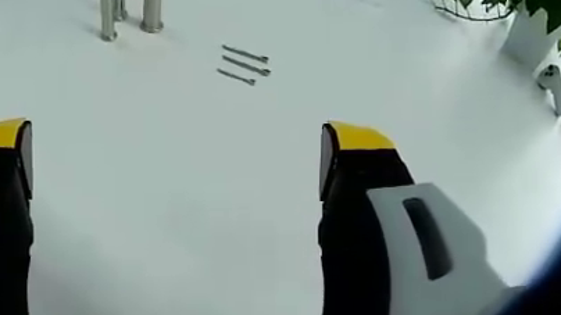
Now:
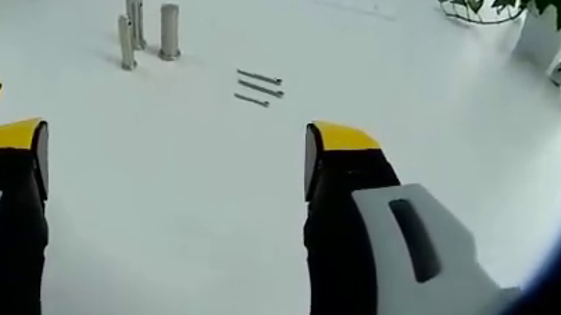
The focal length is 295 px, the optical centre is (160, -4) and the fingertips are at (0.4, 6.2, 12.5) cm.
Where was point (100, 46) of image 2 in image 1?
[80, 15]
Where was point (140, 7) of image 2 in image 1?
out of view
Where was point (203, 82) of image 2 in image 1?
[186, 56]
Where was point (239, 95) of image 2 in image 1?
[223, 71]
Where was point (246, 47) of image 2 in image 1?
[232, 24]
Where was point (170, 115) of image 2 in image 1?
[150, 90]
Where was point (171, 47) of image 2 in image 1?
[153, 19]
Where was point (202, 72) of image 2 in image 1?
[185, 46]
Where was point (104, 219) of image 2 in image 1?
[82, 202]
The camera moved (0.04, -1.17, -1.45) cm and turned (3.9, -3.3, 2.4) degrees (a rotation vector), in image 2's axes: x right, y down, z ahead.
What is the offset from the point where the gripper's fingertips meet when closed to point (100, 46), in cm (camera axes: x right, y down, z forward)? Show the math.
Match in image 1: (80, 15)
Lens distortion: small
Corrected for the turn = (80, 15) rotated by (-3.9, 3.3, -2.4) degrees = (99, 38)
Shift in y = 38 - 46 = -8 px, too small to triangulate
Depth by eye: about 36.8 cm
Right of the camera: about -7.7 cm
Down from the camera: about 6.4 cm
Offset = (right, down, depth) - fingertips = (-7.7, 6.4, 36.8) - (0.4, 6.2, 12.5) = (-8.1, 0.2, 24.3) cm
Between the fingers? no
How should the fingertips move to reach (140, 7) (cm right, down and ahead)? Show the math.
Match in image 1: out of view, so can't triangulate
Depth by eye: about 34.7 cm
Right of the camera = (x - centre x) * depth / focal length = (140 - 160) * 34.7 / 295 = -2.4 cm
Down from the camera = (y - centre y) * depth / focal length = (7 - (-4)) * 34.7 / 295 = 1.3 cm
Offset = (right, down, depth) - fingertips = (-2.4, 1.3, 34.7) - (0.4, 6.2, 12.5) = (-2.8, -4.9, 22.2) cm
Between the fingers? no
